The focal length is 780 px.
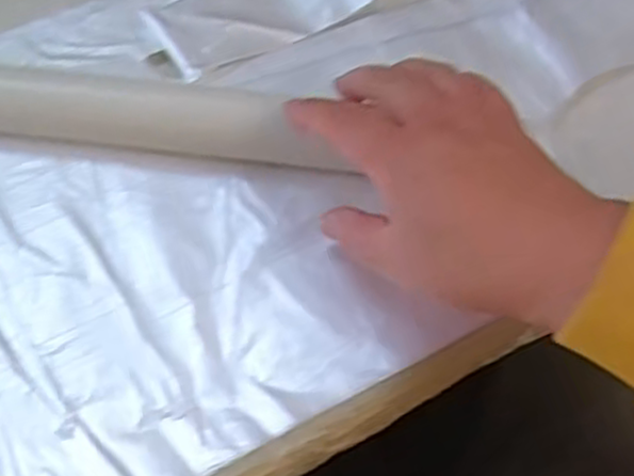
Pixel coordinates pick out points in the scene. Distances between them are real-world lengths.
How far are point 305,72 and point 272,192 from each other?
3.41 inches

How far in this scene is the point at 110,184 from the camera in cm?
43.3

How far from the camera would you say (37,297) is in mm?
398

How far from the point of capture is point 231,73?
1.548 feet

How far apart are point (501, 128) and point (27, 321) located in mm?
252

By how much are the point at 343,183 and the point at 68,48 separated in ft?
0.651

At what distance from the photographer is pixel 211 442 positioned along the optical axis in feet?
1.211

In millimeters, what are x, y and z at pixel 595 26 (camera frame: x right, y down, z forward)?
(176, -136, 519)

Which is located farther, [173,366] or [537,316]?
[173,366]

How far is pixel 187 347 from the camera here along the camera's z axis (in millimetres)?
394

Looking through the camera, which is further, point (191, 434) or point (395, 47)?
point (395, 47)

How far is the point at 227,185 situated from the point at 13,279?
127 mm

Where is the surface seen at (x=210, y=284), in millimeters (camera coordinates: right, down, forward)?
(-56, 24, 408)

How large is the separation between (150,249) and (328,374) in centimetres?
11.6

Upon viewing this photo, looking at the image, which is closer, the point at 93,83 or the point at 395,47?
the point at 93,83

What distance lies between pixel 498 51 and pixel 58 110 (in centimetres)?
26.9

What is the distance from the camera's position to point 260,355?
39.2cm

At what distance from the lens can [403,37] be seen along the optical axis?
493 millimetres

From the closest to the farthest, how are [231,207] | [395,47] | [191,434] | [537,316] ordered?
[537,316] < [191,434] < [231,207] < [395,47]

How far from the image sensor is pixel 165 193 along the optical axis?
0.432m

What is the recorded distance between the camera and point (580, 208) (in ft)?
1.101

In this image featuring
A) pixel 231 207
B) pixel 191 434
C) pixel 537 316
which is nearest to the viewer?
pixel 537 316

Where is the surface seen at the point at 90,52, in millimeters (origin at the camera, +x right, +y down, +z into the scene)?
(-144, -117, 481)
